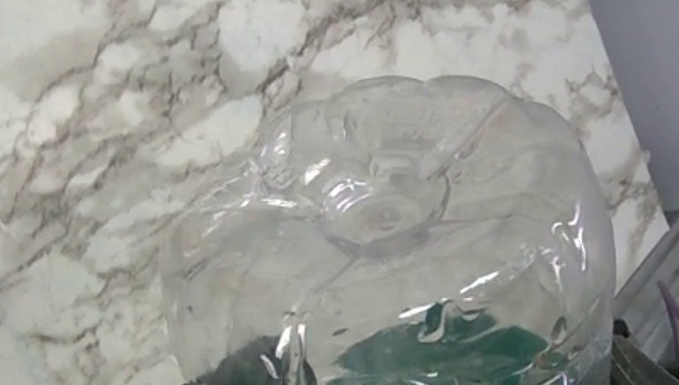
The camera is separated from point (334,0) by 50.3 centimetres.
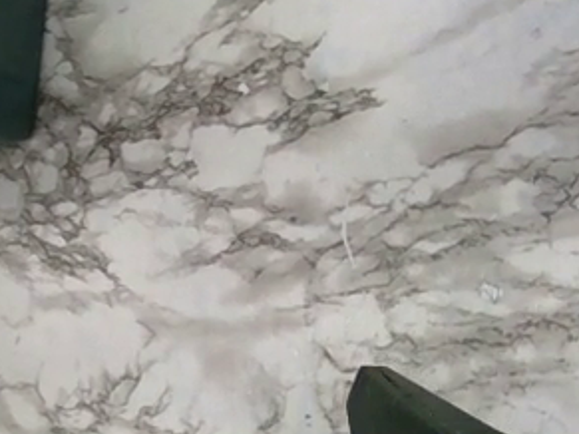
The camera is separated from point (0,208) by 62.8 centimetres.
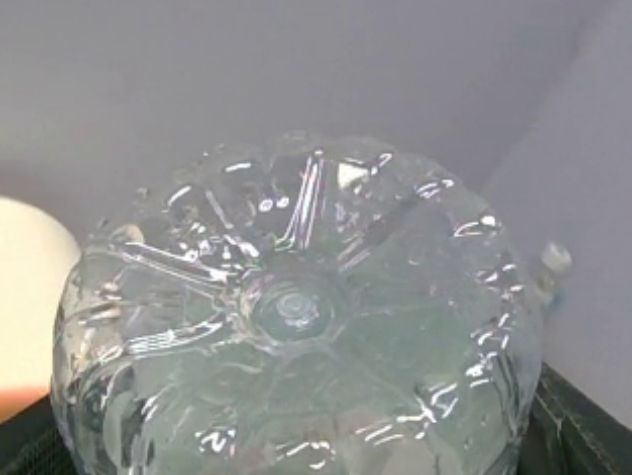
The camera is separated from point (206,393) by 9.7 centimetres.
